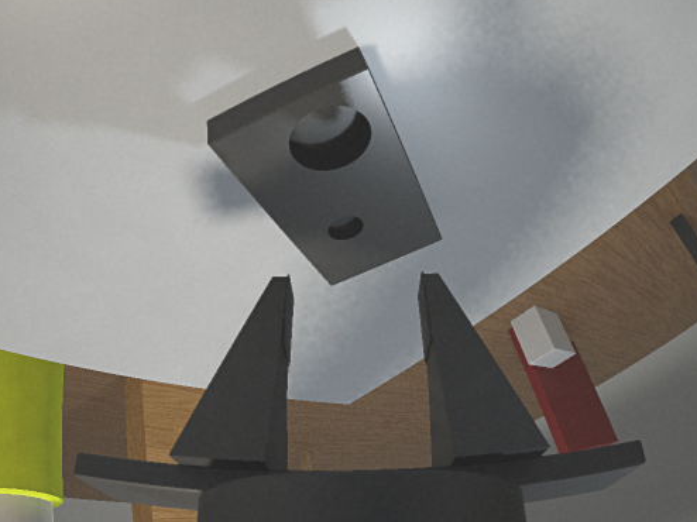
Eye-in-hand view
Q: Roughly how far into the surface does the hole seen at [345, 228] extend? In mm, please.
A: 5 millimetres
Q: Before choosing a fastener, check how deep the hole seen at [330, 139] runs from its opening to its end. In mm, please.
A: 8 millimetres
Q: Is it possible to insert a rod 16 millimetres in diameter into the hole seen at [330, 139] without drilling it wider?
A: yes
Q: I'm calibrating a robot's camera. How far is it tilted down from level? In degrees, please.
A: 34 deg
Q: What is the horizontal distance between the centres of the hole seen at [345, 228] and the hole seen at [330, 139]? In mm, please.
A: 42 millimetres
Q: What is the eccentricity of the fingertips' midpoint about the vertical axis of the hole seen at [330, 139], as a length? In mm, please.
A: 23 millimetres
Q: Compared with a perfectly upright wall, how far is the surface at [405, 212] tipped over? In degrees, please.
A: 90 deg
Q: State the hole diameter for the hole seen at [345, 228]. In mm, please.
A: 13 millimetres
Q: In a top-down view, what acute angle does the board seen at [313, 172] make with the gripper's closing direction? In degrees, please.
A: 70 deg
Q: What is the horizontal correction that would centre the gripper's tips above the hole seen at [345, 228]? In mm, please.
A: 19 millimetres
